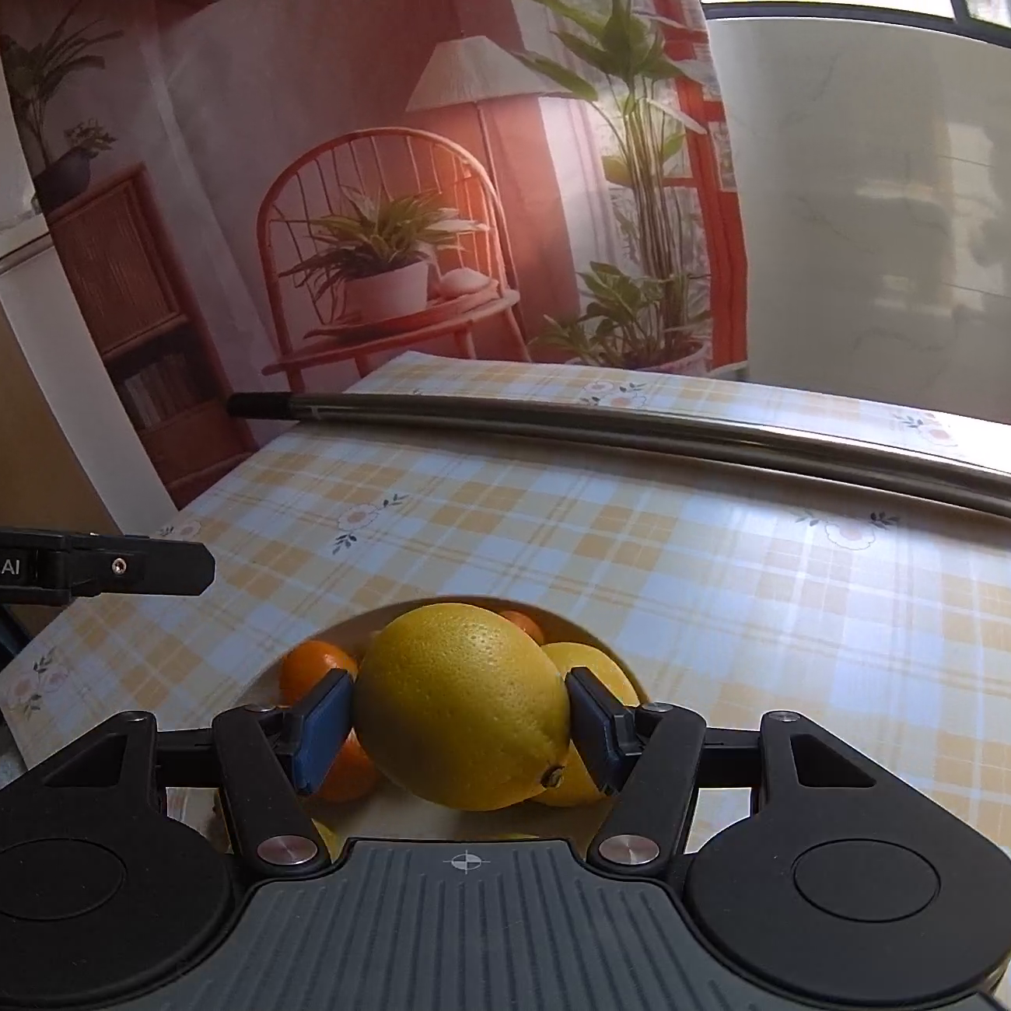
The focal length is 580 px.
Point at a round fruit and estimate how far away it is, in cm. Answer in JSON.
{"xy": [457, 700], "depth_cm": 11.8}
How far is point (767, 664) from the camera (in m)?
0.239
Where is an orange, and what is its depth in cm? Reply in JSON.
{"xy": [315, 654], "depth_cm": 26.4}
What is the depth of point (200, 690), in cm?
31.3
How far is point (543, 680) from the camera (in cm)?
12.4
